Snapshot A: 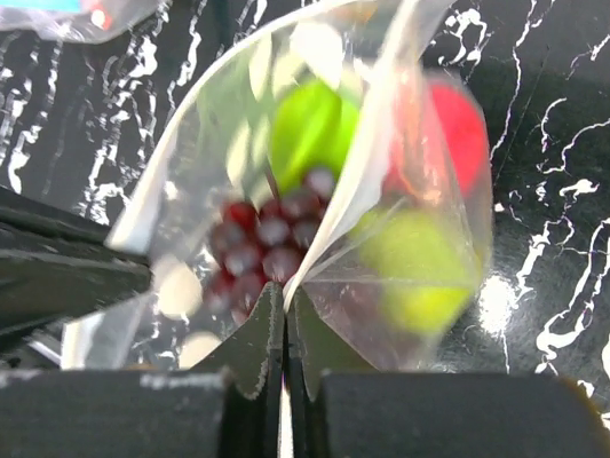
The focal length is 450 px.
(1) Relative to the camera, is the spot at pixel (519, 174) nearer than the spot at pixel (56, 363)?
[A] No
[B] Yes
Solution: [B] Yes
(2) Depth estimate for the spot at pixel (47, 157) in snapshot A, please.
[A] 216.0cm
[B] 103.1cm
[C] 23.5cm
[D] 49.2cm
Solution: [D] 49.2cm
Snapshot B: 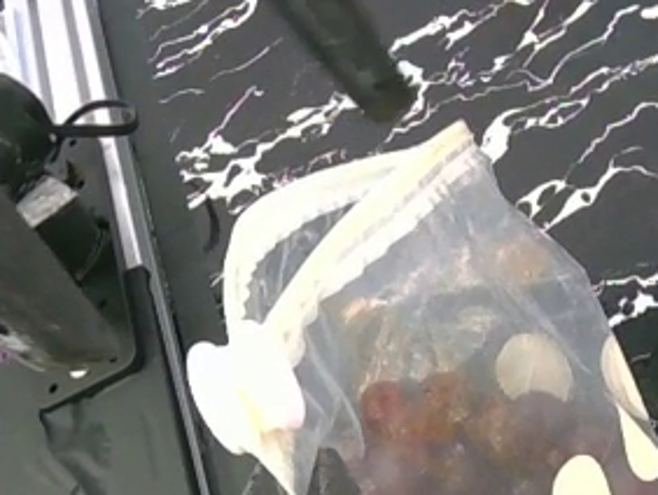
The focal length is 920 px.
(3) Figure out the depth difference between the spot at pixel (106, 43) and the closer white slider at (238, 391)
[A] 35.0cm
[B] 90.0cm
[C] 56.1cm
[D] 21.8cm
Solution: [C] 56.1cm
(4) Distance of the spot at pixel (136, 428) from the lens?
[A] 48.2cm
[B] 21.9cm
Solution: [A] 48.2cm
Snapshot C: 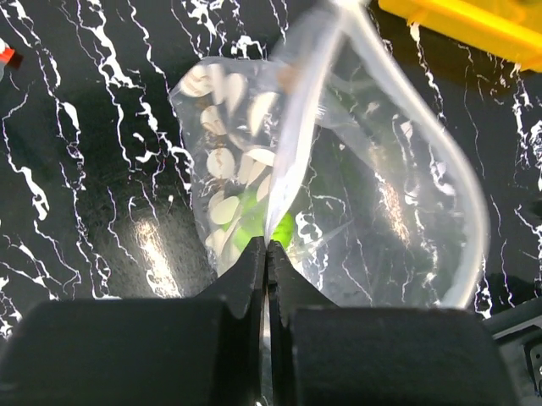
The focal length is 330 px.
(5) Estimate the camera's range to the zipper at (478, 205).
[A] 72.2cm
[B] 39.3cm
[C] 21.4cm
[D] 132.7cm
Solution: [B] 39.3cm
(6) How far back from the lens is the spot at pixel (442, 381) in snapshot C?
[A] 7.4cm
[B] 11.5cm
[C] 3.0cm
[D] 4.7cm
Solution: [C] 3.0cm
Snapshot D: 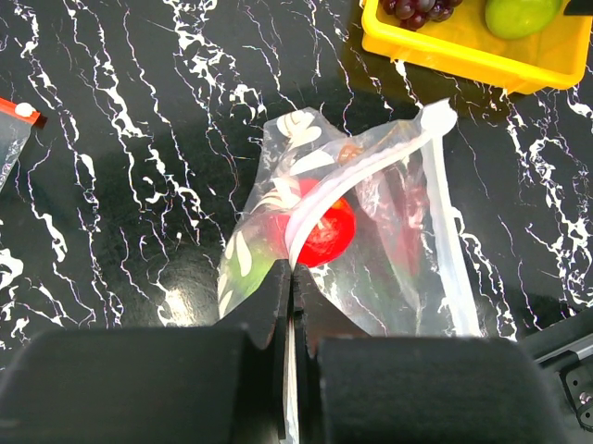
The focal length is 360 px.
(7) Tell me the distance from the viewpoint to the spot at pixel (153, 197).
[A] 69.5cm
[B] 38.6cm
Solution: [B] 38.6cm
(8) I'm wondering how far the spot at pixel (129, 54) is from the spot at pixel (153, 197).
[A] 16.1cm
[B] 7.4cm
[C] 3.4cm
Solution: [A] 16.1cm
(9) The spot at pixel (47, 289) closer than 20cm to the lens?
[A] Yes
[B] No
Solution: [B] No
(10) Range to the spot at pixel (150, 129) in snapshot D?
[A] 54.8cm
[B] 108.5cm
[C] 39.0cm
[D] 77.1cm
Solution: [C] 39.0cm
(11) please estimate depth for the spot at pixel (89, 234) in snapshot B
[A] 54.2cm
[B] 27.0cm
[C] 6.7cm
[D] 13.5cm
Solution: [A] 54.2cm
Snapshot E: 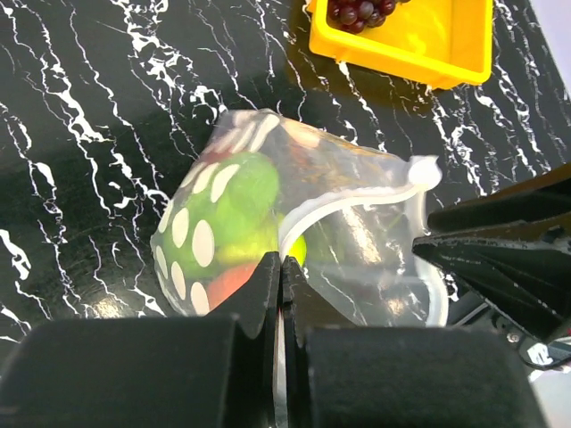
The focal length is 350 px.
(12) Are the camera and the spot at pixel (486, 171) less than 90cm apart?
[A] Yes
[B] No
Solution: [A] Yes
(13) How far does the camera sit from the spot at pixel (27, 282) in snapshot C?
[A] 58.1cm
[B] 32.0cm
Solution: [B] 32.0cm
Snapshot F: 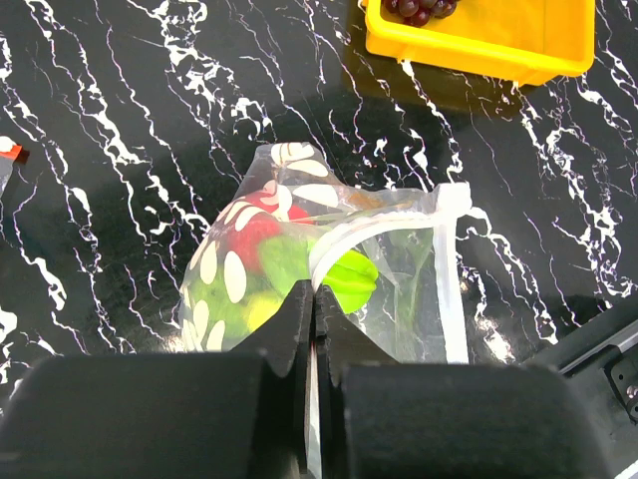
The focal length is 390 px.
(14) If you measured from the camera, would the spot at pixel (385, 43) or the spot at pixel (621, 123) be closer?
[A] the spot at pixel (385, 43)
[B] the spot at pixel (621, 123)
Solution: [A] the spot at pixel (385, 43)
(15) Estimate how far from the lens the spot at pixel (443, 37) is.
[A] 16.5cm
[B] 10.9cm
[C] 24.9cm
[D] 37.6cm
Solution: [D] 37.6cm
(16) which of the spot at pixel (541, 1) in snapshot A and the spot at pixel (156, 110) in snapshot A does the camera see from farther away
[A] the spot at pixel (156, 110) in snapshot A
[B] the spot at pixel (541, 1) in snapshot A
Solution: [A] the spot at pixel (156, 110) in snapshot A
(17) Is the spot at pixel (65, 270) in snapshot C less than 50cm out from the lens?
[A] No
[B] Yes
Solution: [B] Yes
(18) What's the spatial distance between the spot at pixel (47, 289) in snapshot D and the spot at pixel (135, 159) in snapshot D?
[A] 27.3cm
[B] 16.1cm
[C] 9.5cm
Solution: [B] 16.1cm
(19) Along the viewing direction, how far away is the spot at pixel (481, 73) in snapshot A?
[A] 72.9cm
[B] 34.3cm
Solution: [B] 34.3cm
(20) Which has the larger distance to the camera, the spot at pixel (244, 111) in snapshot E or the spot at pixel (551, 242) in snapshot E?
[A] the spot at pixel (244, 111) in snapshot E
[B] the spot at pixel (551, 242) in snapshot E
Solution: [A] the spot at pixel (244, 111) in snapshot E
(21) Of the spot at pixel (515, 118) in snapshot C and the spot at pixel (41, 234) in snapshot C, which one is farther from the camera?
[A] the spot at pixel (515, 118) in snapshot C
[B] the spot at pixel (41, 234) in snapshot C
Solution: [A] the spot at pixel (515, 118) in snapshot C
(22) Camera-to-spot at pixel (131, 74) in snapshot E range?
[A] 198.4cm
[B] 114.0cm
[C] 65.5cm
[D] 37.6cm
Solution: [D] 37.6cm
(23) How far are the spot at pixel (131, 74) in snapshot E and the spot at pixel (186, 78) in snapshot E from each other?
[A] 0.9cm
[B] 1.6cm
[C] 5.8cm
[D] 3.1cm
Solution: [C] 5.8cm
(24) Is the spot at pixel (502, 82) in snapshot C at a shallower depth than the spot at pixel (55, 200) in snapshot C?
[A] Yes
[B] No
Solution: [B] No
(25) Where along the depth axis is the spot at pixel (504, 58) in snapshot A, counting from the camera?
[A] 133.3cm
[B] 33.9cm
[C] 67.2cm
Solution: [B] 33.9cm
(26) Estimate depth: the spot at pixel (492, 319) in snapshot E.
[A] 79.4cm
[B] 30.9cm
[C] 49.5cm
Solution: [C] 49.5cm
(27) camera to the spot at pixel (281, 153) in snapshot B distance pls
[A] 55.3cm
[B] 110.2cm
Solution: [A] 55.3cm
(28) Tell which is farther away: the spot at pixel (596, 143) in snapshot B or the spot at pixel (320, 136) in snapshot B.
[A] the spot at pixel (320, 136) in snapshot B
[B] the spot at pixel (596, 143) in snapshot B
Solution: [A] the spot at pixel (320, 136) in snapshot B
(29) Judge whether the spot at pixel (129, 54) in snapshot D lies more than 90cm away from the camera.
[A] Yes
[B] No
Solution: [B] No
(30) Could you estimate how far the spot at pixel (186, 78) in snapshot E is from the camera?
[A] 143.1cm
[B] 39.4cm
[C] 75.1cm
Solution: [B] 39.4cm
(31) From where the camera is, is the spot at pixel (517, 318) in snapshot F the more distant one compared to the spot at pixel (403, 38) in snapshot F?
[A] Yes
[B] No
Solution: [A] Yes
